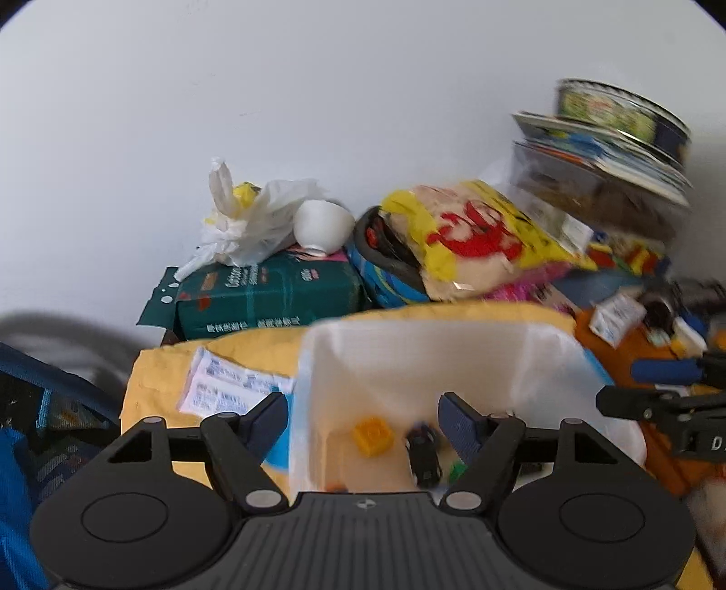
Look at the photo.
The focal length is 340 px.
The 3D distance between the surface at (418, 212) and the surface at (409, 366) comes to 9 inches.
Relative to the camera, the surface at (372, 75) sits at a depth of 18 inches.
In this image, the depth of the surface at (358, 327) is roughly 12 inches.
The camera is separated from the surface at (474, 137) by 22 inches.
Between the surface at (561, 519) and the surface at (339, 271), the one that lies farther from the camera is the surface at (339, 271).
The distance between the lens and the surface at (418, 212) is 18 inches.
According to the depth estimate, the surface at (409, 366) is 13 inches from the camera.
